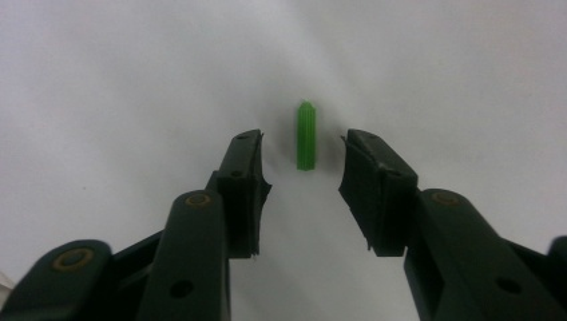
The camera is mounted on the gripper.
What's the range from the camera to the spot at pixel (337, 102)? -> 4.3 inches
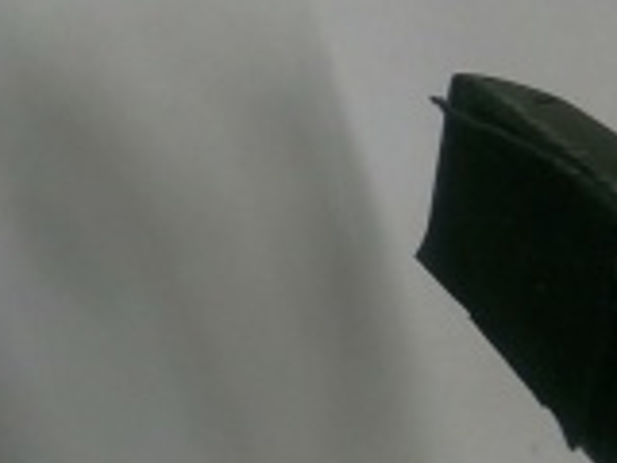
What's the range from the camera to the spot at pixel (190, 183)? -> 4.9 inches
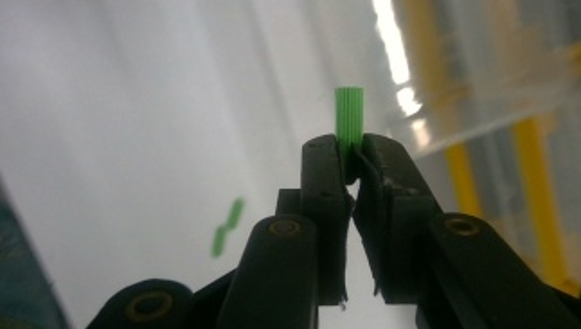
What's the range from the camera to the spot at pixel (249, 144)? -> 12.6 inches
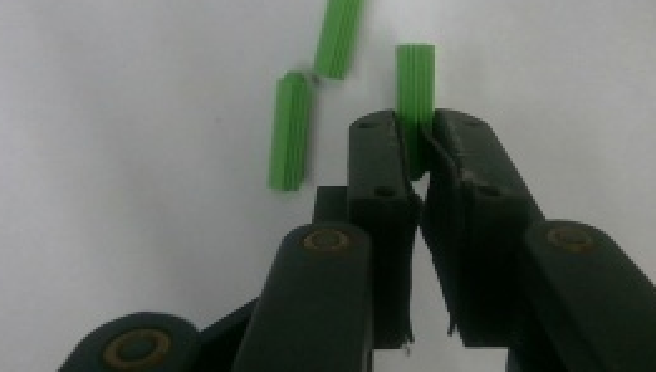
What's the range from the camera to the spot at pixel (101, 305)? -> 5.4 inches
